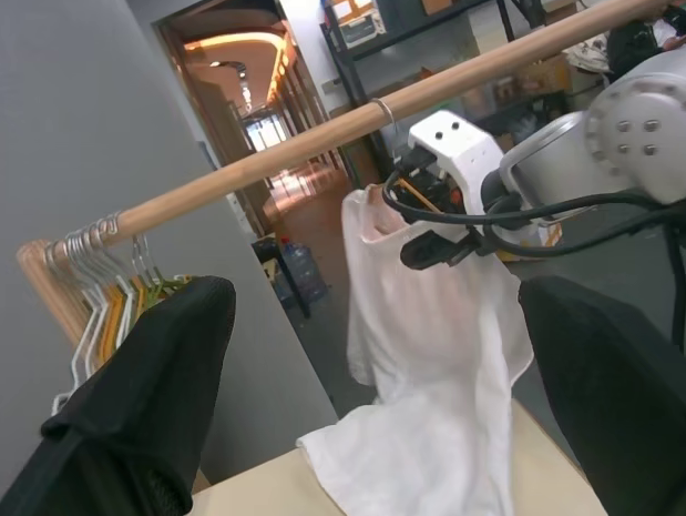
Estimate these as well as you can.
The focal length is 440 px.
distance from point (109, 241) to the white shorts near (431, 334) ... 30.7 cm.
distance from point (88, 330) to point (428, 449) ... 32.8 cm.
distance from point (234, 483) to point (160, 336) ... 49.3 cm.
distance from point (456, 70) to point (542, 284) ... 30.1 cm.
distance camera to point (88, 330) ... 38.7 cm.
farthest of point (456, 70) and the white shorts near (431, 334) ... The white shorts near (431, 334).
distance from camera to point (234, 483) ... 49.1 cm.
